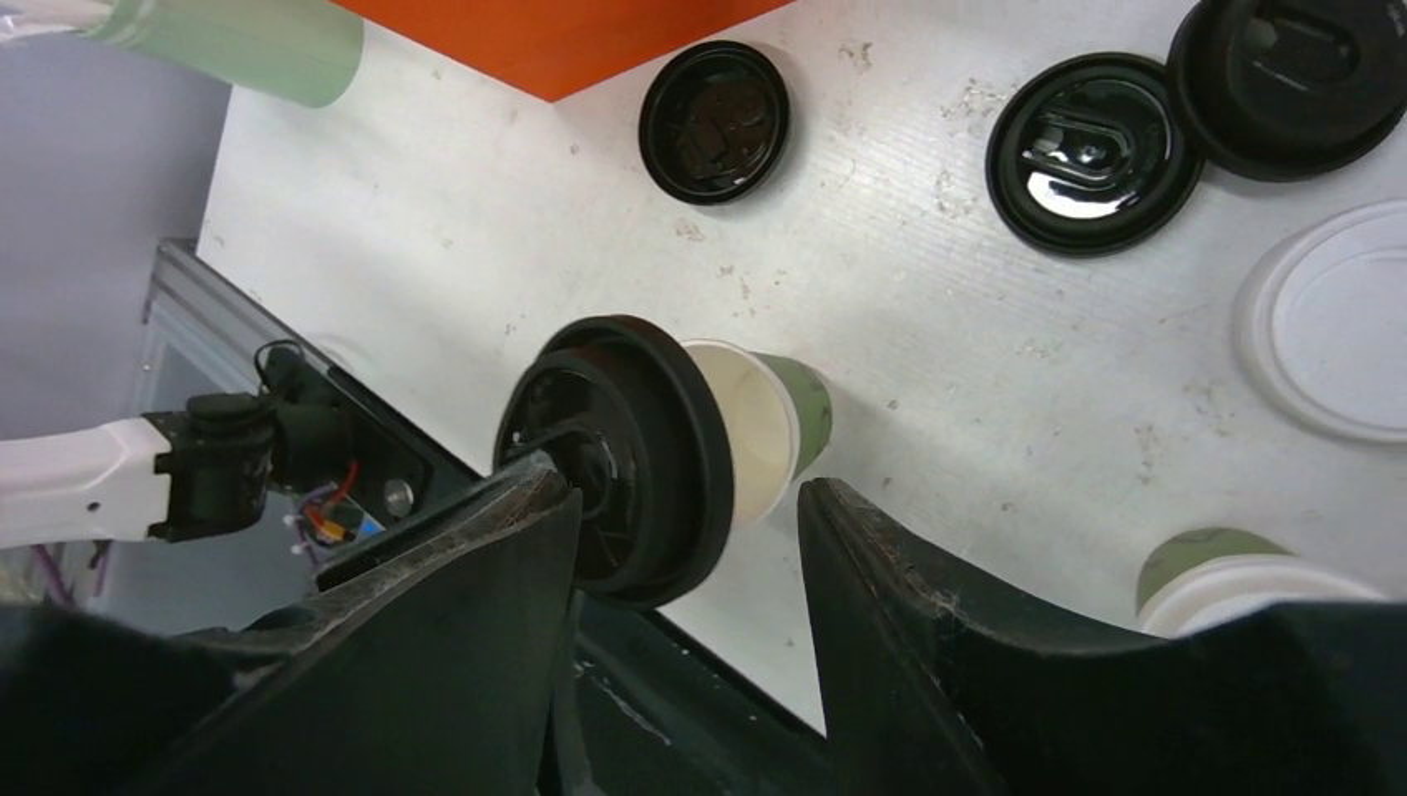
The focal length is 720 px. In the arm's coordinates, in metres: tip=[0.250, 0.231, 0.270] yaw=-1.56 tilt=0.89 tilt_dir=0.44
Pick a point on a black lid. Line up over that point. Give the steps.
Black lid: pixel (613, 407)
Spot straight below the gripper: (916, 394)
Gap right in the picture ≈ -0.037 m
Gap up in the picture ≈ 0.012 m
Picture right, in the arm's axes = (cos(yaw), sin(yaw)) = (cos(-1.56), sin(-1.56)) = (0.011, -1.000)
Picture up, in the arm's axes = (-sin(yaw), cos(yaw)) = (1.000, 0.011)
Move = gap right · picture right + gap up · picture up = -0.037 · (0.011, -1.000) + 0.012 · (1.000, 0.011) = (0.012, 0.037) m
New position = tip + move = (0.250, 0.231) + (0.012, 0.037) = (0.262, 0.268) m
Length of the move = √(0.012² + 0.037²) = 0.039 m
Lined up before moving (within 0.02 m)? 0.039 ≥ 0.02, so no
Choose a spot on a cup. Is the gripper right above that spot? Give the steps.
Cup: pixel (769, 390)
Spot straight below the gripper: (916, 394)
Gap right in the picture ≈ -0.044 m
Gap up in the picture ≈ 0.007 m
Picture right, in the arm's axes = (cos(yaw), sin(yaw)) = (cos(-1.56), sin(-1.56)) = (0.011, -1.000)
Picture up, in the arm's axes = (-sin(yaw), cos(yaw)) = (1.000, 0.011)
Move = gap right · picture right + gap up · picture up = -0.044 · (0.011, -1.000) + 0.007 · (1.000, 0.011) = (0.007, 0.044) m
New position = tip + move = (0.250, 0.231) + (0.007, 0.044) = (0.257, 0.275) m
Length of the move = √(0.007² + 0.044²) = 0.045 m
Lined up (within 0.02 m)? 0.045 ≥ 0.02, so no
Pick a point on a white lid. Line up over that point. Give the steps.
White lid: pixel (1223, 589)
Spot straight below the gripper: (916, 394)
Gap right in the picture ≈ 0.121 m
Gap up in the picture ≈ -0.052 m
Picture right, in the arm's axes = (cos(yaw), sin(yaw)) = (cos(-1.56), sin(-1.56)) = (0.011, -1.000)
Picture up, in the arm's axes = (-sin(yaw), cos(yaw)) = (1.000, 0.011)
Move = gap right · picture right + gap up · picture up = 0.121 · (0.011, -1.000) + (-0.052) · (1.000, 0.011) = (-0.051, -0.122) m
New position = tip + move = (0.250, 0.231) + (-0.051, -0.122) = (0.199, 0.109) m
Length of the move = √((-0.051)² + (-0.122)²) = 0.132 m
Lined up before moving (within 0.02 m)? 0.132 ≥ 0.02, so no
